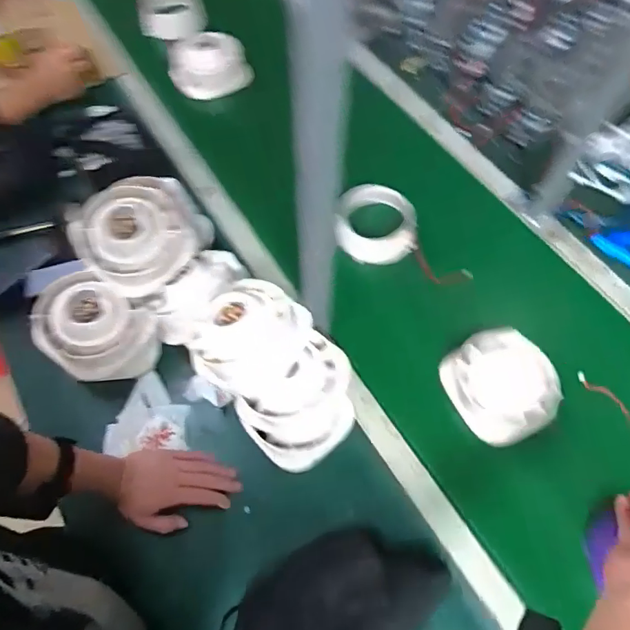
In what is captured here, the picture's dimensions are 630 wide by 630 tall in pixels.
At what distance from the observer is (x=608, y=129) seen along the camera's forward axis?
31.93 inches

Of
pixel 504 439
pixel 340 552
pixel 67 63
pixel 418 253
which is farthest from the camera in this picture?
pixel 67 63

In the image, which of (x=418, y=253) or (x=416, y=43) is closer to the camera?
(x=418, y=253)

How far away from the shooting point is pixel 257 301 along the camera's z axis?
1.844 feet

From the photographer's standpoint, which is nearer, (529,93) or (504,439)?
(504,439)

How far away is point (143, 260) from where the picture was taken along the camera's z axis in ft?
2.020

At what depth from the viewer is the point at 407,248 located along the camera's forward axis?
76.1 centimetres

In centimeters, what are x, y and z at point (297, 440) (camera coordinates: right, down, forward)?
(-2.2, 16.0, 60.1)

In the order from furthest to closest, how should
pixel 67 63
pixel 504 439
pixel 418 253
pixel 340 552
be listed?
pixel 67 63
pixel 418 253
pixel 504 439
pixel 340 552

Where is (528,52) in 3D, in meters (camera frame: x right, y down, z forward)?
(0.359, -0.443, 0.797)

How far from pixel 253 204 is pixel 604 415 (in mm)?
770

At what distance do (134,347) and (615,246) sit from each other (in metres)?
0.759

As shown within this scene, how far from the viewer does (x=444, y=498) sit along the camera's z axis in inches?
24.56

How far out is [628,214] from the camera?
78.5 cm

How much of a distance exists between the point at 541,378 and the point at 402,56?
71.0 cm

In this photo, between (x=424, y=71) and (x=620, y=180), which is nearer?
(x=620, y=180)

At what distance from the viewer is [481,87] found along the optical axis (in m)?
0.882

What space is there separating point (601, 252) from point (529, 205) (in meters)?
0.136

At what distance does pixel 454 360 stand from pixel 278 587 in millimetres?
367

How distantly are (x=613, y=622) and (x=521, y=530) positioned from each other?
39.4 centimetres

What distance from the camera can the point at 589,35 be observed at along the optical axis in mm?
779

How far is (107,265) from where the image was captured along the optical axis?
0.614 meters

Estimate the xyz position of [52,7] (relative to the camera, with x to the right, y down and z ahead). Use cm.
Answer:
(-60.7, -71.2, 109.6)
